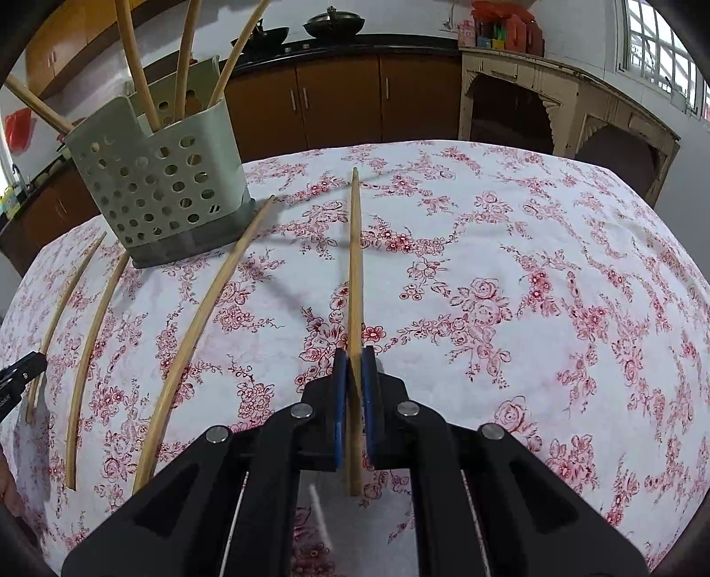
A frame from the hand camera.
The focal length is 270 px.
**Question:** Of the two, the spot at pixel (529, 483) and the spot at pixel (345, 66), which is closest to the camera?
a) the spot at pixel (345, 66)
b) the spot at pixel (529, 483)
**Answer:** b) the spot at pixel (529, 483)

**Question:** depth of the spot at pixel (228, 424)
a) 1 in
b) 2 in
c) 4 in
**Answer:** c) 4 in

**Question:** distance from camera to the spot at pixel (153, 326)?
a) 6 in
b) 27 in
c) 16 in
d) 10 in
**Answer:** a) 6 in

